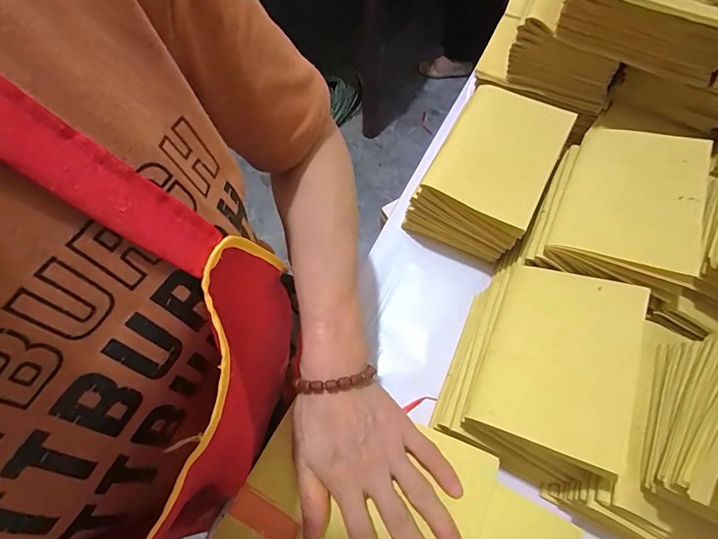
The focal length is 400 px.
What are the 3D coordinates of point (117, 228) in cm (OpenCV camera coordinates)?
(-9.3, -1.6, 15.3)

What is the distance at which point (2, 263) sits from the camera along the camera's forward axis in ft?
0.431

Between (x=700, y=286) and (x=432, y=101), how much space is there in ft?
5.913

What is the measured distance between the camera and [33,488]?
0.152 metres

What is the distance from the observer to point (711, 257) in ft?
1.068

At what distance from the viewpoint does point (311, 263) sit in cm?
29.9

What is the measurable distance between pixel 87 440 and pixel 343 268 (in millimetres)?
185

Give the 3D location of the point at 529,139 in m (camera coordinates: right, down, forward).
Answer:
(0.210, -0.160, 0.487)

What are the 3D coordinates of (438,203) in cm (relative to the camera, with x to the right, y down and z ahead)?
(8.3, -6.9, 41.7)

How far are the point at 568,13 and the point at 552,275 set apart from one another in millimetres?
274

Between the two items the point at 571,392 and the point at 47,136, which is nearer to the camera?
the point at 47,136

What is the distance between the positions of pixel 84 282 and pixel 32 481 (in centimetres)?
7.8

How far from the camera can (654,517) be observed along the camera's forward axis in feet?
0.974

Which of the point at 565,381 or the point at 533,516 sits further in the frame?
the point at 565,381

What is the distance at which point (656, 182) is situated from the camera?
0.428 m

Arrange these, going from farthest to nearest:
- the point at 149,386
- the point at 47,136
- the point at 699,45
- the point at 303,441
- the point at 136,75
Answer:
1. the point at 699,45
2. the point at 303,441
3. the point at 149,386
4. the point at 136,75
5. the point at 47,136

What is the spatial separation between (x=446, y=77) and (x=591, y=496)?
1.940 m

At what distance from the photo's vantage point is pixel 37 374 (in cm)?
14.6

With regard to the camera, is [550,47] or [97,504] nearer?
[97,504]

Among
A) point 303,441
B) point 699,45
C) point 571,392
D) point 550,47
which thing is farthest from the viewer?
point 550,47

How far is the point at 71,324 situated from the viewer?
152 millimetres

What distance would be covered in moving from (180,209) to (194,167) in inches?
0.96

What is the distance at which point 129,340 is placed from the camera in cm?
17.0
